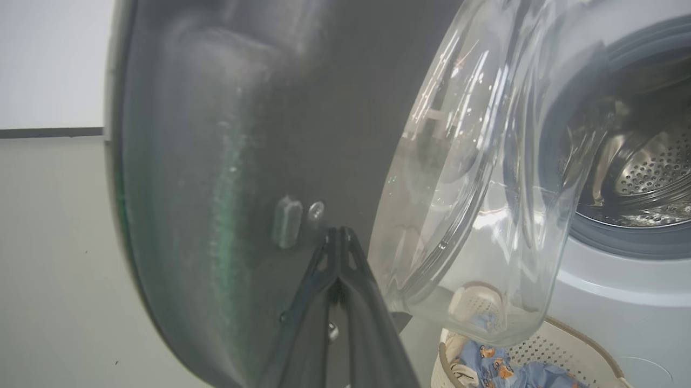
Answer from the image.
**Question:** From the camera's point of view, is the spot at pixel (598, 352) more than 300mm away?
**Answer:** Yes

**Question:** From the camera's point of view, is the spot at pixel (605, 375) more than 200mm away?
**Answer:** Yes

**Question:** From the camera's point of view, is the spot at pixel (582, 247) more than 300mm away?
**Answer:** Yes

